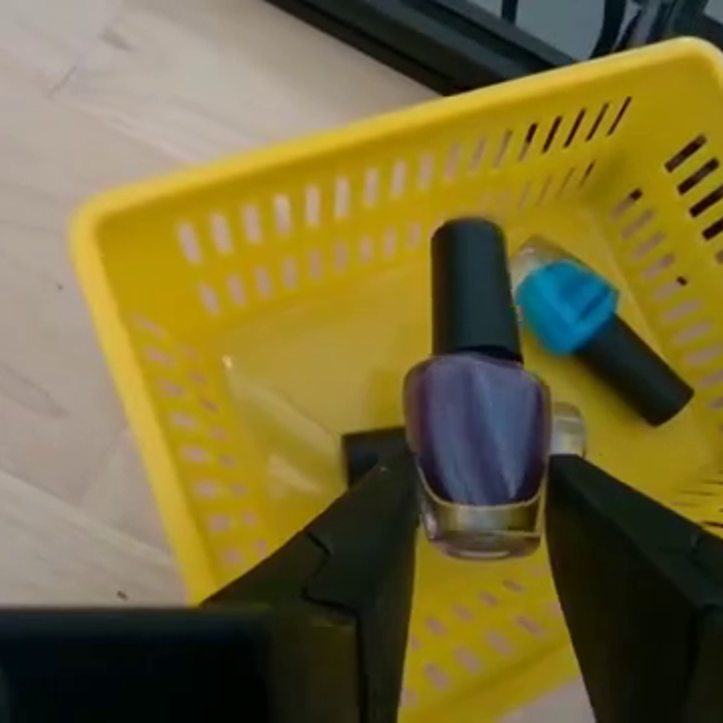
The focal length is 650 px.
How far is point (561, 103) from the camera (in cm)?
15.0
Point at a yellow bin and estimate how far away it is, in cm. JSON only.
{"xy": [294, 262], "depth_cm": 15.9}
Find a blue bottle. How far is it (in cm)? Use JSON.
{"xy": [583, 330], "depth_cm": 17.4}
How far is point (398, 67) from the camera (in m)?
0.204
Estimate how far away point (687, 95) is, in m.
0.159
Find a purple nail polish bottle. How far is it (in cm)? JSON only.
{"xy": [476, 446], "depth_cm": 9.4}
